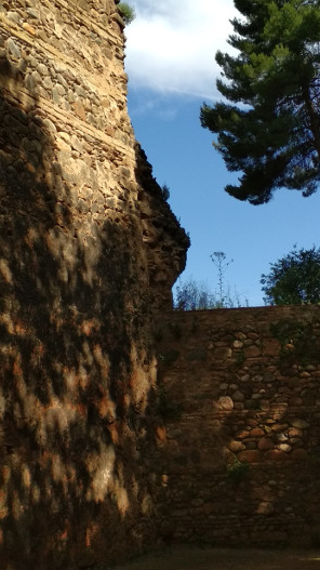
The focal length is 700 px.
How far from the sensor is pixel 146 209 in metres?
9.86

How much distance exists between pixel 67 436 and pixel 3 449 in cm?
103

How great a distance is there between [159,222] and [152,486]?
368 centimetres

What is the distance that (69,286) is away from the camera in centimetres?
753

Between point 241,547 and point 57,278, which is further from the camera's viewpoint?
point 241,547

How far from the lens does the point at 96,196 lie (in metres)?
8.46

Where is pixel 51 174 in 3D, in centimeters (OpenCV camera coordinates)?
(-117, -119, 758)

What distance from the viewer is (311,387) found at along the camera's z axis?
9.44 meters

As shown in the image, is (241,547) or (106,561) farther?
(241,547)

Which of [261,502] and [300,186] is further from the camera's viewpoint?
[300,186]

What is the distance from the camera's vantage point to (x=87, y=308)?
25.5 ft

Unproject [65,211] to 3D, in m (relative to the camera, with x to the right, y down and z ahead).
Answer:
(-1.04, -0.81, 7.73)

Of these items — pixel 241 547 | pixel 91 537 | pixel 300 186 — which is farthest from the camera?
pixel 300 186

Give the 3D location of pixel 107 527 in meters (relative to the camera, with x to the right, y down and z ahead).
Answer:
(-0.55, 2.56, 7.46)

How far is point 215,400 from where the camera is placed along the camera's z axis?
9177 mm

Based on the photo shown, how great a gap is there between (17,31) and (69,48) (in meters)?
1.11

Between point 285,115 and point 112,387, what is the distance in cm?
1524

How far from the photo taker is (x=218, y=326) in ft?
31.0

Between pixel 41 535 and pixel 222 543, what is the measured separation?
313cm

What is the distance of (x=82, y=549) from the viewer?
22.8 feet

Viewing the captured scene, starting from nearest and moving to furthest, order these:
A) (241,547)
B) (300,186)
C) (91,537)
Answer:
(91,537) → (241,547) → (300,186)

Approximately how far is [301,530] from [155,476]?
200cm

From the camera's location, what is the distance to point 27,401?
21.2ft
